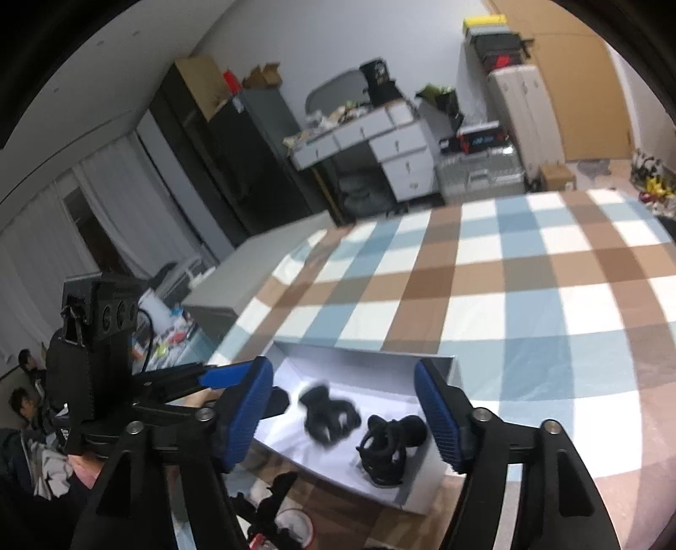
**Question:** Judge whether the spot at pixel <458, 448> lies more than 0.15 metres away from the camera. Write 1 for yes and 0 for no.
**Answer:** 0

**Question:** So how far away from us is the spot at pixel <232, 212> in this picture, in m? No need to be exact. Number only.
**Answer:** 2.4

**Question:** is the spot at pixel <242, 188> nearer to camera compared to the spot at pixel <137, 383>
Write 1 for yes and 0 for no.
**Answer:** 0

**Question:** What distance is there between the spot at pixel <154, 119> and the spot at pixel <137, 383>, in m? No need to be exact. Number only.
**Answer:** 3.3

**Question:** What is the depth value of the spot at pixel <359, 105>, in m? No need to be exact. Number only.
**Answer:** 1.4

